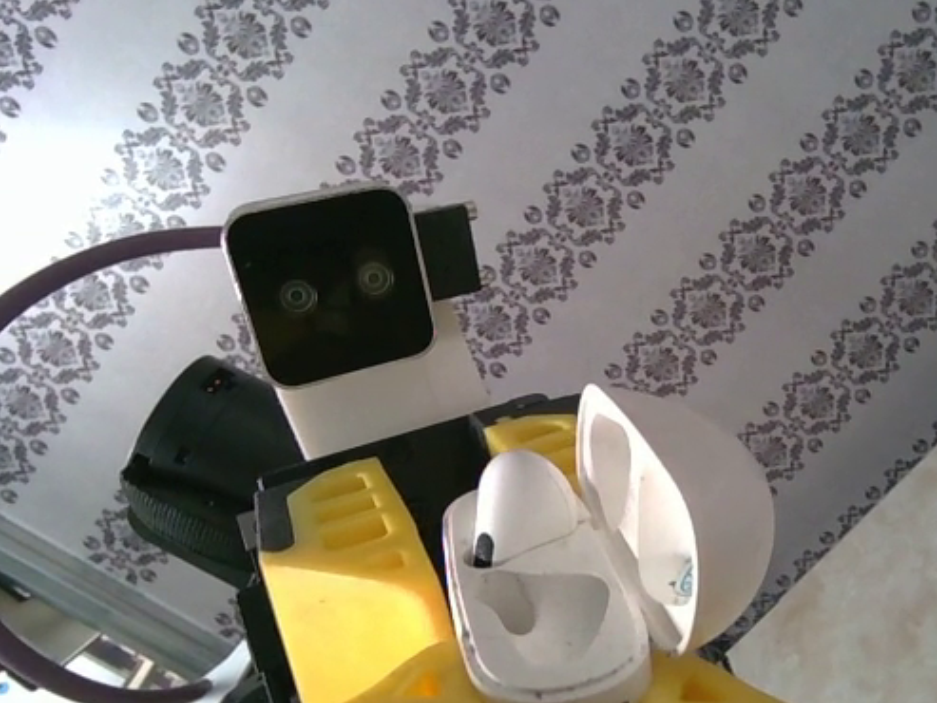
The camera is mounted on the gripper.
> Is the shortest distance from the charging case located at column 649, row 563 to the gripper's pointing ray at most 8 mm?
No.
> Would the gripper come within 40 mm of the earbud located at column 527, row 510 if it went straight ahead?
Yes.
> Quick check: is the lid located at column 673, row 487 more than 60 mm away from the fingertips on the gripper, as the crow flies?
No.
